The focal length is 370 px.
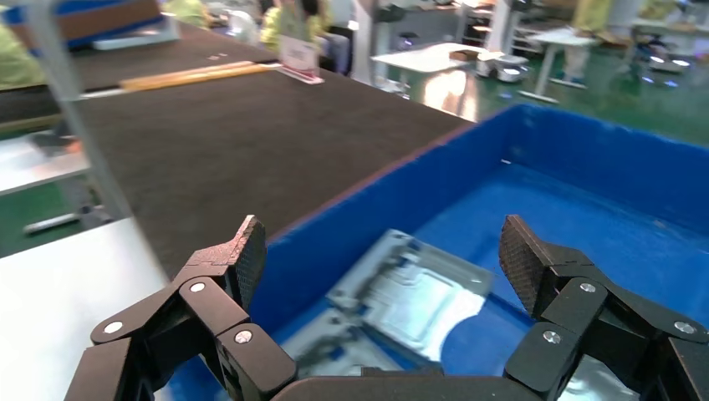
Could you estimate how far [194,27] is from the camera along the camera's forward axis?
5.938ft

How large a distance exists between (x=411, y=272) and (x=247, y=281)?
26.6 cm

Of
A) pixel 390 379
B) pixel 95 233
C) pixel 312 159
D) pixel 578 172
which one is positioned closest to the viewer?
pixel 390 379

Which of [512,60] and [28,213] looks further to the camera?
[512,60]

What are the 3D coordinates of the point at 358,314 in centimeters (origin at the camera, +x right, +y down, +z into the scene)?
(0.1, 10.1, 33.5)

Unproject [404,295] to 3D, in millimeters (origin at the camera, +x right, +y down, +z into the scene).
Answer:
(45, 87, 350)

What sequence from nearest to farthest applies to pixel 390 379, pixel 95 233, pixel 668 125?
pixel 390 379 → pixel 95 233 → pixel 668 125

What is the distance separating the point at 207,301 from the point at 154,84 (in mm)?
1123

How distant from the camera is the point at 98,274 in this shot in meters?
0.698

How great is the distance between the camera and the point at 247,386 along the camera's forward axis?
0.241 feet

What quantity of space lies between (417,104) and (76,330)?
2.732ft

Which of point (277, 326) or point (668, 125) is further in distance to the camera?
point (668, 125)

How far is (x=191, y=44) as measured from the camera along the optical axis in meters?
1.489

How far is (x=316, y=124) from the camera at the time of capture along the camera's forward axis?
792mm

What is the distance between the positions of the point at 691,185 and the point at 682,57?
5.543 m

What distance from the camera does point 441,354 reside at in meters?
0.298

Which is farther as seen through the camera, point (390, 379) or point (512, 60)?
point (512, 60)

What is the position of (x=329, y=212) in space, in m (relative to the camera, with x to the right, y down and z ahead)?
(-0.024, 0.007, 0.326)

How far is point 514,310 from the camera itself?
0.331 metres

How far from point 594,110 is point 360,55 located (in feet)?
8.564

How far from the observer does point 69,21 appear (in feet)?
4.274

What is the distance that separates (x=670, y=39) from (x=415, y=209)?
18.613ft

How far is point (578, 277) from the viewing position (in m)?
0.102
